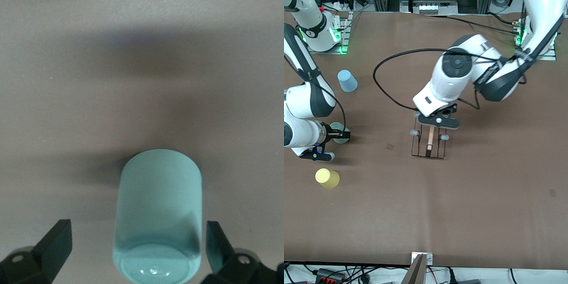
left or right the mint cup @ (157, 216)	Right
